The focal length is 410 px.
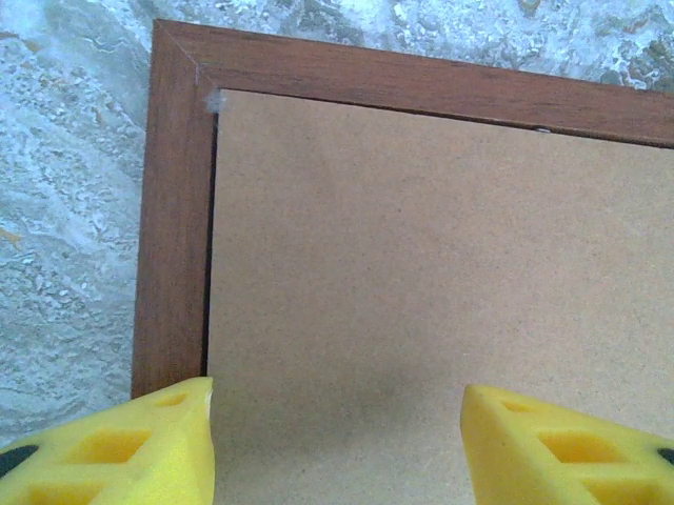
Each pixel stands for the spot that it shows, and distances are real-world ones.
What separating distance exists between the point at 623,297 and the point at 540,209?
43 mm

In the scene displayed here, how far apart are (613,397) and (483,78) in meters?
0.11

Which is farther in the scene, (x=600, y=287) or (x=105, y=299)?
(x=600, y=287)

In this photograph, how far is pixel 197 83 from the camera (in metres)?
0.10

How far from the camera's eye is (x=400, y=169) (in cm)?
11.4

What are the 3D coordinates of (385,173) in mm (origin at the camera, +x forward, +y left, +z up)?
(113, -12, 22)

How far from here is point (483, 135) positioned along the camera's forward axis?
0.12 m

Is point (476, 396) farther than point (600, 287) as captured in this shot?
No

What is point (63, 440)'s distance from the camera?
0.215 feet

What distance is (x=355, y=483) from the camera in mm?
114

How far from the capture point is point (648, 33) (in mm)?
144

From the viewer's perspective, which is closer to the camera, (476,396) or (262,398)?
(476,396)

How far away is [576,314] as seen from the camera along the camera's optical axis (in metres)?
0.13

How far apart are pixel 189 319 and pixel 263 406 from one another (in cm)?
3.0

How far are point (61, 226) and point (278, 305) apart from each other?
59 mm

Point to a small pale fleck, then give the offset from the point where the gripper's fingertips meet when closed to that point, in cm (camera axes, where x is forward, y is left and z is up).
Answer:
[214, 102], offset (1.0, 3.3, 7.3)

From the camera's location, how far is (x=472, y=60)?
129 millimetres

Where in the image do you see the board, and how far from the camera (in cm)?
(420,284), 11.7 cm

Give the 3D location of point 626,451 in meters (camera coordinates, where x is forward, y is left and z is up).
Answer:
(0.062, -0.043, -0.030)
